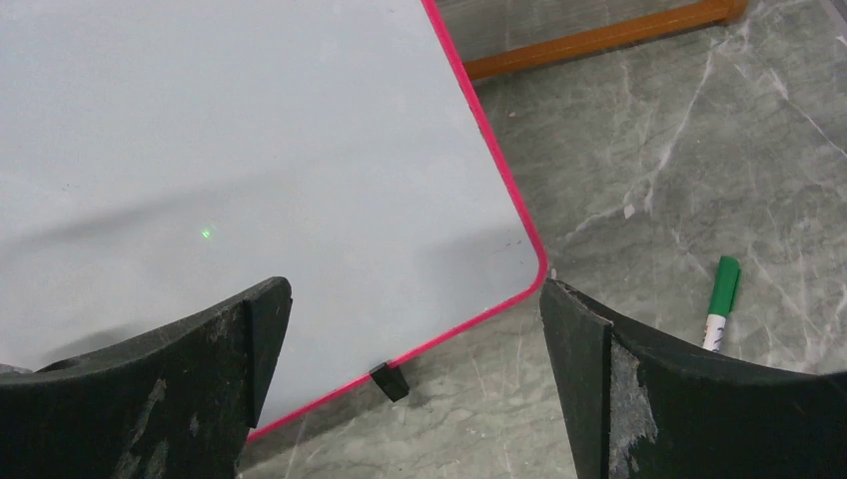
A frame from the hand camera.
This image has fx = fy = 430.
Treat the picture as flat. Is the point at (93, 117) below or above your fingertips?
above

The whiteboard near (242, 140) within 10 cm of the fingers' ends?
no

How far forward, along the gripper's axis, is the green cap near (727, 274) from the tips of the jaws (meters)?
approx. 0.083 m

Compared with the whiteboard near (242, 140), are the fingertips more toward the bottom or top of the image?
bottom

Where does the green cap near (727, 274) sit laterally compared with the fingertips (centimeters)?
right 20.1 cm

